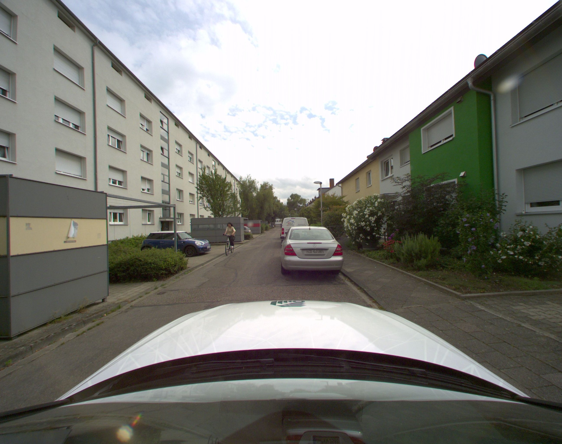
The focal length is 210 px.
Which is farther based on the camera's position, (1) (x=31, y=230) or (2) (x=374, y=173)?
(2) (x=374, y=173)

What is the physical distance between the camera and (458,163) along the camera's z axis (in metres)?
7.68

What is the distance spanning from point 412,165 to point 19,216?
12.7 meters

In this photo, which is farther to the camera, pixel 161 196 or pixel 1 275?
pixel 161 196

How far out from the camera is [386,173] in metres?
14.6

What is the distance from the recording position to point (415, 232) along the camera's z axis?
24.3 ft

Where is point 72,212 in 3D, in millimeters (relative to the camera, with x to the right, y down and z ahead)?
(-3825, -154, 3794)

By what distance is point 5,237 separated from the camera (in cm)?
295

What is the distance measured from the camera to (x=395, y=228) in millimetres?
9545

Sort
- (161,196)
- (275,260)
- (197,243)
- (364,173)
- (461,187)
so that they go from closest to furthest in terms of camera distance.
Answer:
(461,187)
(275,260)
(197,243)
(364,173)
(161,196)

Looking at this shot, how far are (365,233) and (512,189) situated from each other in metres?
4.72

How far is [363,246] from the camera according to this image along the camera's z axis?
32.0ft

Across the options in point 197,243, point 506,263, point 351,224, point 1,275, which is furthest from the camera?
point 197,243

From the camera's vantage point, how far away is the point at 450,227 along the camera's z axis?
6.01m

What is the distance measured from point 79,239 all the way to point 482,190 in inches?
424

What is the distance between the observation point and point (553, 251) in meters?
4.65

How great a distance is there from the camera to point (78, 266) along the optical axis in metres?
3.88

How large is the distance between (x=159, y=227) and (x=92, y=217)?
735 inches

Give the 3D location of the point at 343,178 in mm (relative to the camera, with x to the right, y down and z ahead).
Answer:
(6004, -4231, 21595)

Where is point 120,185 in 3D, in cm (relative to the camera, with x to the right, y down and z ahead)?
(-1280, -268, 1641)

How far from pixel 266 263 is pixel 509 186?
326 inches

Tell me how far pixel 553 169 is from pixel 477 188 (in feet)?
5.23

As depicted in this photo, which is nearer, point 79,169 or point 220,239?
point 79,169
